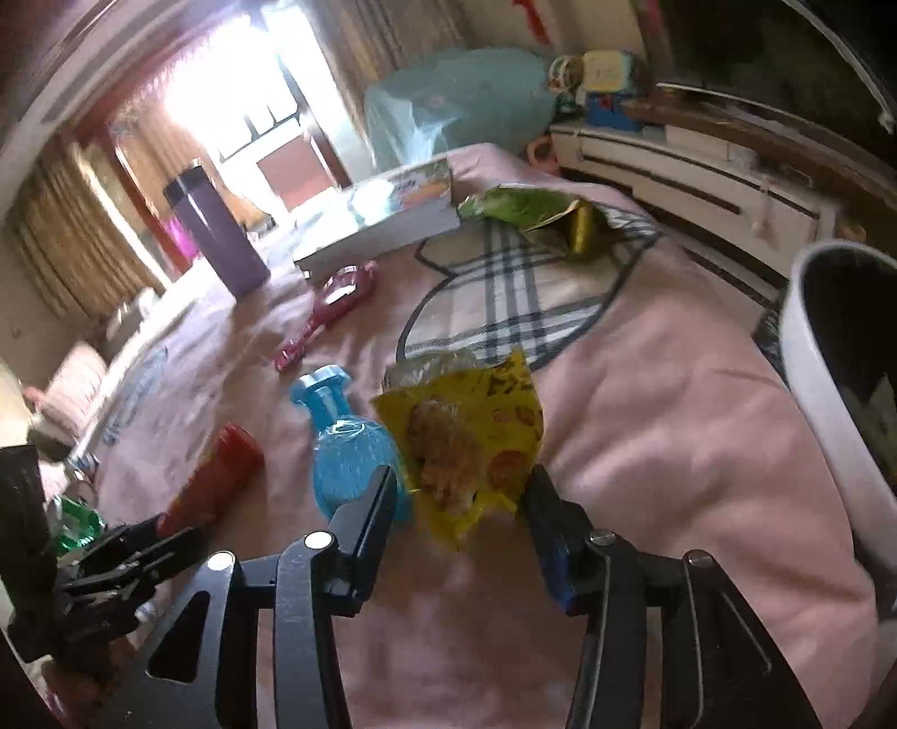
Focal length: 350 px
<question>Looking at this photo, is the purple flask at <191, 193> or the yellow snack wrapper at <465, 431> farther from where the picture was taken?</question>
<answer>the purple flask</answer>
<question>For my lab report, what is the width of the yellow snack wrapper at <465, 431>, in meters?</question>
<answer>0.044 meters</answer>
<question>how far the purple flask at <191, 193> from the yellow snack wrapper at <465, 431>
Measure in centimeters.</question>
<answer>43.9 centimeters</answer>
